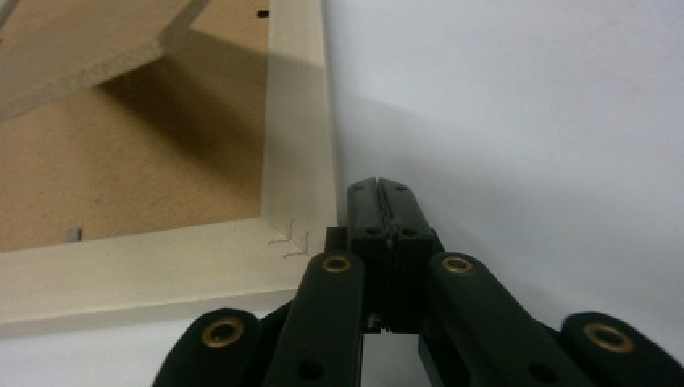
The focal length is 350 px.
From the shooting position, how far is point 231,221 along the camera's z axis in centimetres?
11.8

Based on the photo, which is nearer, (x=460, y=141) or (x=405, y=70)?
(x=460, y=141)

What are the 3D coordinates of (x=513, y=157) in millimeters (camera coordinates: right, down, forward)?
(61, -13, 123)

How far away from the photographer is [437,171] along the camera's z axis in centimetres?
12.4

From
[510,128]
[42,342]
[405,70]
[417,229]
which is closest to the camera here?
[417,229]

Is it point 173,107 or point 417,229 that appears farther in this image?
point 173,107

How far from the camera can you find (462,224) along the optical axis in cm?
11.3

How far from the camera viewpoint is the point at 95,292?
0.108 m

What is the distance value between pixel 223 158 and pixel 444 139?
86 millimetres

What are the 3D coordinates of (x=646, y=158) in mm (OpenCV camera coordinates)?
(101, -11, 115)

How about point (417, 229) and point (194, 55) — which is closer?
point (417, 229)

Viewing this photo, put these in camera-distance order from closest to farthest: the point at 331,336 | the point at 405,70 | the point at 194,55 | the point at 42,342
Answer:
the point at 331,336 → the point at 42,342 → the point at 405,70 → the point at 194,55

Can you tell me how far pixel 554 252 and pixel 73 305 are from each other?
0.481 ft

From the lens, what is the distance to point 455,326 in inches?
2.32

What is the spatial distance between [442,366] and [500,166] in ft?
0.258

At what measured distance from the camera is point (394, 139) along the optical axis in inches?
5.28

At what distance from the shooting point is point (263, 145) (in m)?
0.138

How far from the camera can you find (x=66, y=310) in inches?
4.13

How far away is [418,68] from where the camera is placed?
0.494ft

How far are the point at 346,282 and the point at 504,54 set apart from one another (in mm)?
130

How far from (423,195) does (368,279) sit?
5.1 centimetres

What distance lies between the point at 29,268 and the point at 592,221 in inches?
7.43

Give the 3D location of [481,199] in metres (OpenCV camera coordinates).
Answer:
(0.047, 0.002, 0.117)
